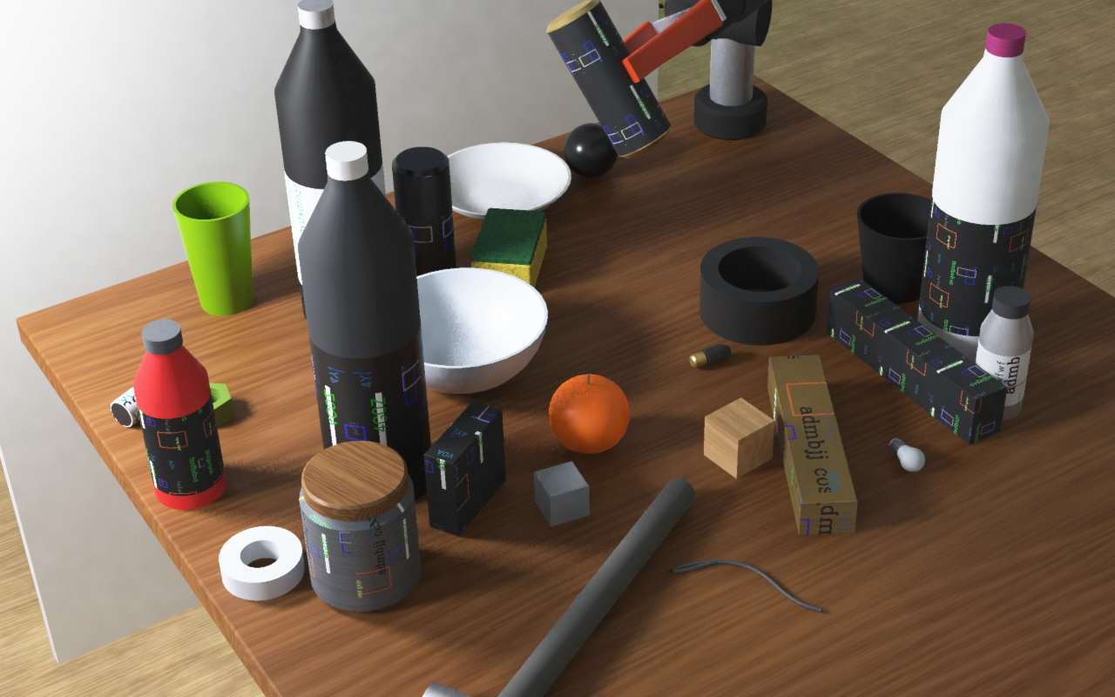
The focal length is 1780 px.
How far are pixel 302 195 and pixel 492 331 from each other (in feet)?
0.696

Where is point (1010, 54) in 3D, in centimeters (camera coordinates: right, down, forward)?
(36.4, -23.6, 143.1)

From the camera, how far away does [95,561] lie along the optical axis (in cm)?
214.2

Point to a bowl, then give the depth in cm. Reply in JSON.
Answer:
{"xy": [505, 178], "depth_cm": 186.8}

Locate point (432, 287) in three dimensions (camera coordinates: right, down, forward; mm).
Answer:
(-115, -55, 1631)

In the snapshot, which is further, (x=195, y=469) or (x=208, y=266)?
(x=208, y=266)

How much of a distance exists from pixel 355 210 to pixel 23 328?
0.518 m

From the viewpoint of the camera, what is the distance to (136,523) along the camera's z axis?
7.047ft

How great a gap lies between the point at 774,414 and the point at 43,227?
2.727ft

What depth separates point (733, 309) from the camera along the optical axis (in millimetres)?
1609

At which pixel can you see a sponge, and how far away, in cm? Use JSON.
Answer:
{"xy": [511, 243], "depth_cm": 169.7}

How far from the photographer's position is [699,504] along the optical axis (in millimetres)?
1449

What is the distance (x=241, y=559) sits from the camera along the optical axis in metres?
1.391

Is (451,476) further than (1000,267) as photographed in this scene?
No

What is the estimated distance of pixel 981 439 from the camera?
1505 mm

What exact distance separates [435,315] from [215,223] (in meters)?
0.216

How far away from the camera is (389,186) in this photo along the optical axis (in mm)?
2107

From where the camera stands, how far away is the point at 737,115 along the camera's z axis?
1.908 metres
